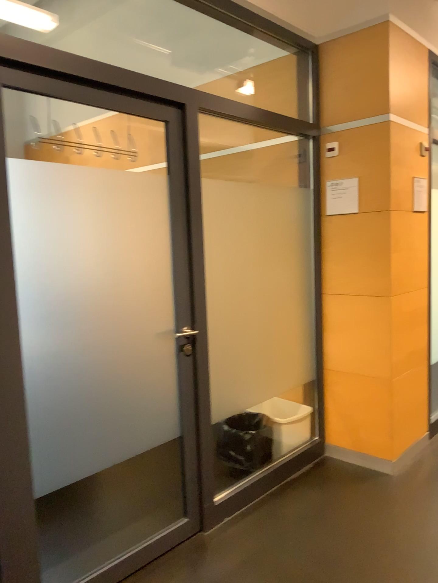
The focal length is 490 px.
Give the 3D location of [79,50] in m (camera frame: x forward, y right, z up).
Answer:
(4.34, -1.25, 2.14)

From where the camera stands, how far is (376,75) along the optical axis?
2750 millimetres

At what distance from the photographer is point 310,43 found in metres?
3.01

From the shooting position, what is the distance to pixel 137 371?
2.13 m

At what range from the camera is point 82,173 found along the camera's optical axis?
1.89 metres

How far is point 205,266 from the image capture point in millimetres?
2385

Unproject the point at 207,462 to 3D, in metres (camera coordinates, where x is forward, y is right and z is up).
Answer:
(2.40, -0.06, -0.85)

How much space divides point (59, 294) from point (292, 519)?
1.65 meters

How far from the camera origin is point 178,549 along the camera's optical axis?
7.47ft

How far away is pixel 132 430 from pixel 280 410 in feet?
4.94

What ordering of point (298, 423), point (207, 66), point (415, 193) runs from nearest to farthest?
point (415, 193) < point (298, 423) < point (207, 66)

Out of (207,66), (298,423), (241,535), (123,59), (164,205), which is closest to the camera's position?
(164,205)

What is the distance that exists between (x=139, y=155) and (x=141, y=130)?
0.75ft

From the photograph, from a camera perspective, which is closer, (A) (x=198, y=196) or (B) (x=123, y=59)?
(A) (x=198, y=196)

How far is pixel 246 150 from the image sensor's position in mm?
3422

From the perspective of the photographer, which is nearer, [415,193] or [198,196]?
[198,196]

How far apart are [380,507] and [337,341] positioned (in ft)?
3.22

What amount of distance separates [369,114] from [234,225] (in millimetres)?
1057

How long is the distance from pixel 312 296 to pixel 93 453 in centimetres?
173

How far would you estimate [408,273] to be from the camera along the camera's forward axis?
2975 millimetres

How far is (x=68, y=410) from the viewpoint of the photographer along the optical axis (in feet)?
6.18

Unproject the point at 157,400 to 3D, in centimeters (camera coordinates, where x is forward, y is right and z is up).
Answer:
(223, -29, -51)
